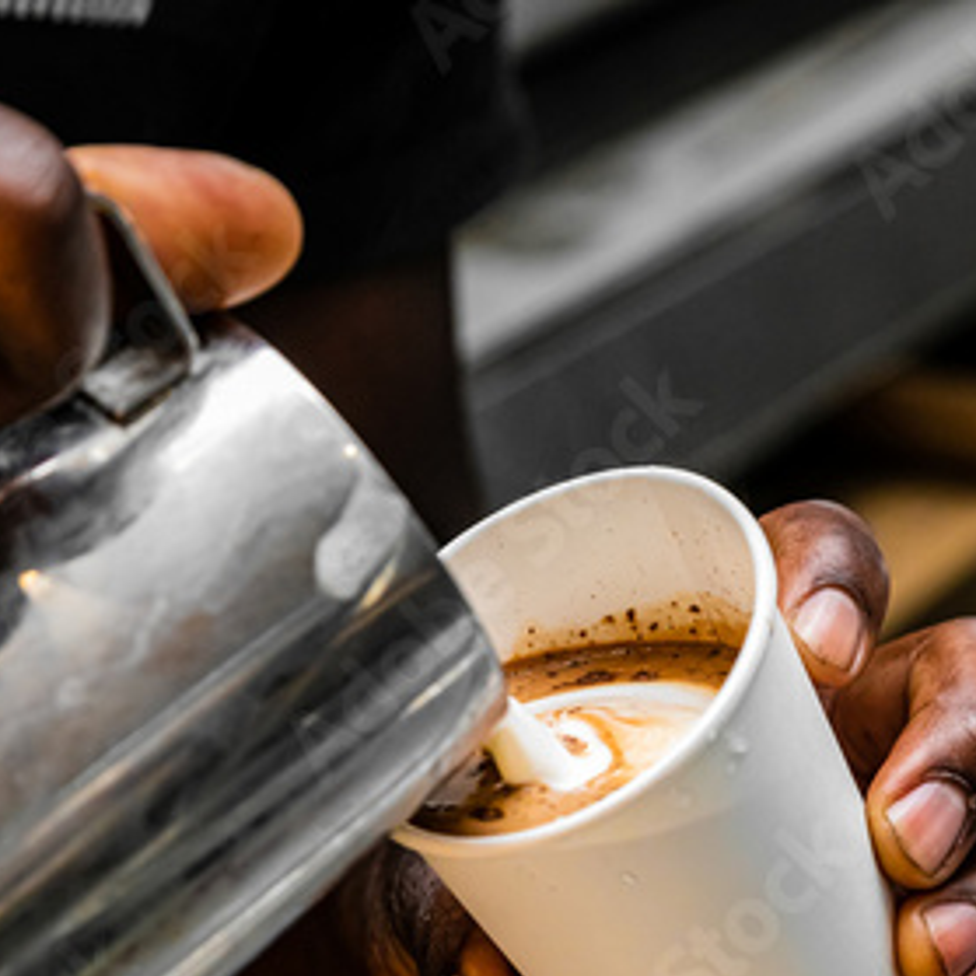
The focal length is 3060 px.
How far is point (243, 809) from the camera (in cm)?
52.4
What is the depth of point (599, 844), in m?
0.54
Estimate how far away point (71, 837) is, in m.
0.51
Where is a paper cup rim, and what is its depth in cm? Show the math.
Location: (701, 722)
Opposite edges: (508, 851), (732, 494)
Span in pixels = √((732 - 508)² + (851 - 494)²) = 421 px
Real span ≈ 7.6 cm
Depth = focal length × real span / span in pixels = 3060 × 7.6 / 421 = 55.2 cm
